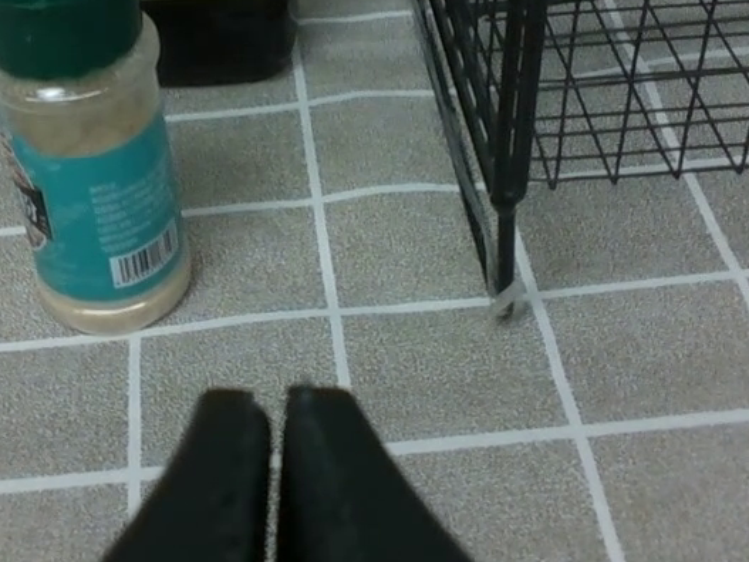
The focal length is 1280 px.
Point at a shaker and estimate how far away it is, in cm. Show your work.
Position in the image: (77, 110)
Edge pixels: (1, 133), (160, 91)
Size in pixels = sqrt((160 - 1)**2 + (133 - 91)**2) = 164 px
Real size ~ 3.4 cm
Distance = focal length * real size / size in pixels = 1280 * 3.4 / 164 = 26.5 cm
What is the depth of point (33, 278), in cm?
31.9
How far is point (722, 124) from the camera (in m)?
0.34
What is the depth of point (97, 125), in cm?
25.9
